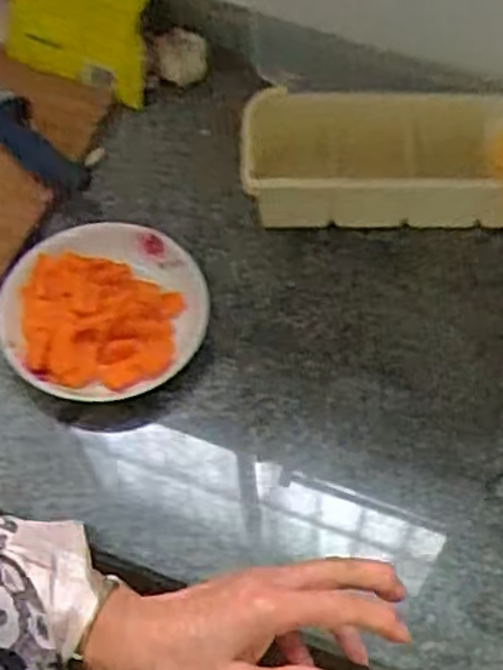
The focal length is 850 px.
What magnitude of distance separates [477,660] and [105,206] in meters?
0.508

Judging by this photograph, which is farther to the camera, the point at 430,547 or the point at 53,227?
the point at 53,227

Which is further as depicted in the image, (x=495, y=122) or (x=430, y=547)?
(x=495, y=122)

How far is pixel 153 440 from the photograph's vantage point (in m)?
0.710

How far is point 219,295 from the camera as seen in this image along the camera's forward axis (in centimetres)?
76.4

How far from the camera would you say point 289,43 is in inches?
34.25

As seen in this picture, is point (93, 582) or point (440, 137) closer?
point (93, 582)

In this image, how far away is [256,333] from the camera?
754mm

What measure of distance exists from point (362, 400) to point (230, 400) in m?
0.113

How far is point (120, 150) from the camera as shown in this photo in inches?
32.54

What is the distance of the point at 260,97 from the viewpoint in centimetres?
81.6

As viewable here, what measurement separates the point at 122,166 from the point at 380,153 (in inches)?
9.83

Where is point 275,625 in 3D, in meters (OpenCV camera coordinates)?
(0.012, 0.151, 0.430)

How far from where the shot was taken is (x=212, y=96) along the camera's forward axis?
849 mm

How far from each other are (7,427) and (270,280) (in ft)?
0.857

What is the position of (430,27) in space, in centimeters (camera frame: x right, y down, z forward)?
(16.5, -27.8, 81.5)

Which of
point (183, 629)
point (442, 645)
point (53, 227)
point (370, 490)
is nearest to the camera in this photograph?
point (183, 629)

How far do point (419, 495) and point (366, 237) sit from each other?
25.5 centimetres

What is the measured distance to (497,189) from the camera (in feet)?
2.499

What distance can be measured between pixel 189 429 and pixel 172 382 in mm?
43

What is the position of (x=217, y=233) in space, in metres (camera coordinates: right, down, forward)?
(-0.030, -0.091, 0.803)

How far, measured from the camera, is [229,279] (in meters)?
0.775

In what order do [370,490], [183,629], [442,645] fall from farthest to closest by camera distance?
1. [370,490]
2. [442,645]
3. [183,629]
